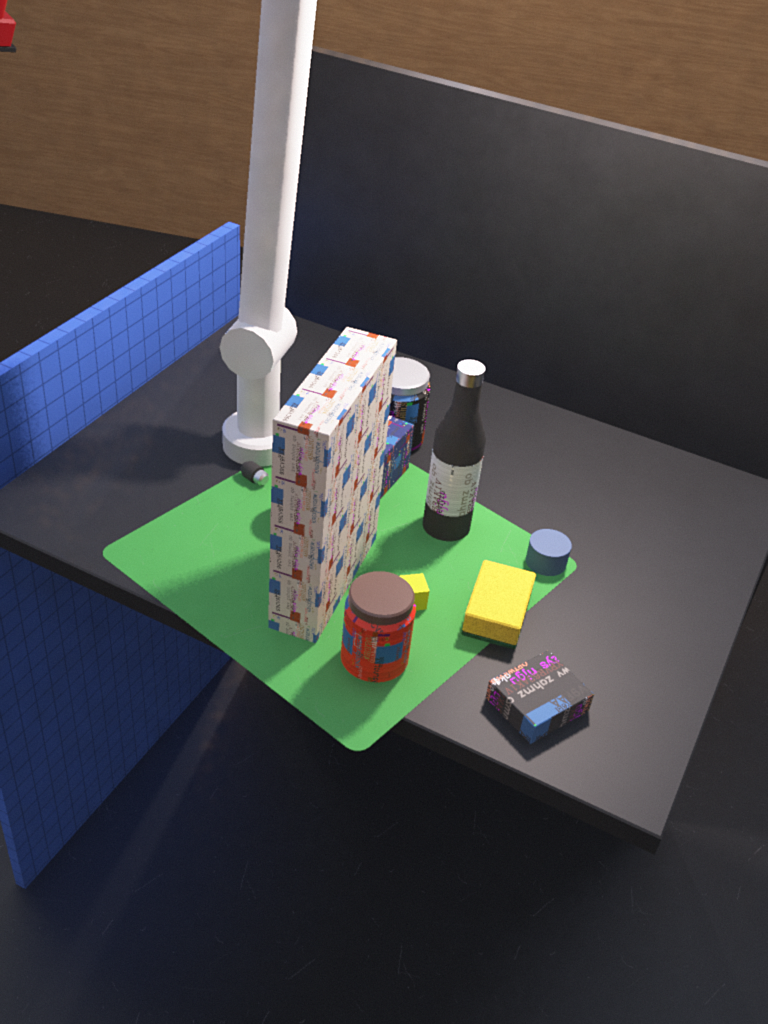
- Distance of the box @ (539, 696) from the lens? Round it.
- 1.1 meters
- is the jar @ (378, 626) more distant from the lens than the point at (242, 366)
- Nope
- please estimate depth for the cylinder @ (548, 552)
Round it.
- 1.3 meters
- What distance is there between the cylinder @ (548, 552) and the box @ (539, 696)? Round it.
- 0.2 meters
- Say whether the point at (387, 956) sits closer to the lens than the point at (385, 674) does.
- Nope
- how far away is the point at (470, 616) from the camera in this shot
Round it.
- 1.2 meters
